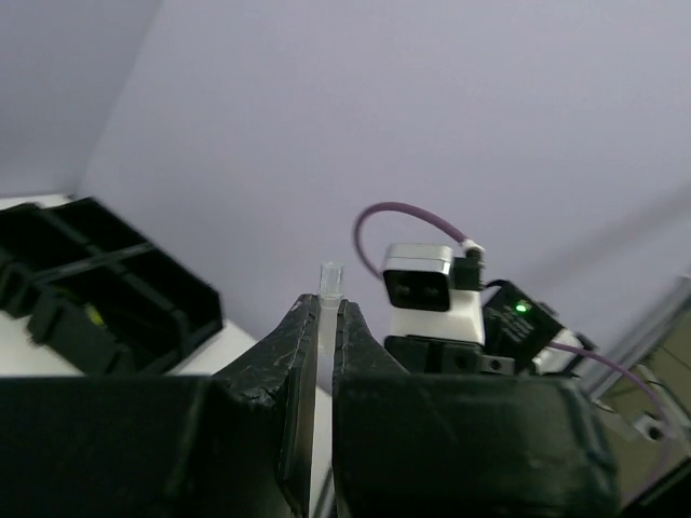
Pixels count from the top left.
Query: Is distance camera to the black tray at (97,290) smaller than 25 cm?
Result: No.
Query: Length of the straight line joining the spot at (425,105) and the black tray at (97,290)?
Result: 58.6 cm.
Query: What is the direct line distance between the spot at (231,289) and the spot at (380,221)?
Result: 32.6 cm.
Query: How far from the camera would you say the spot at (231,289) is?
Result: 84.2 cm.
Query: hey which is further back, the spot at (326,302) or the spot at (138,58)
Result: The spot at (138,58).
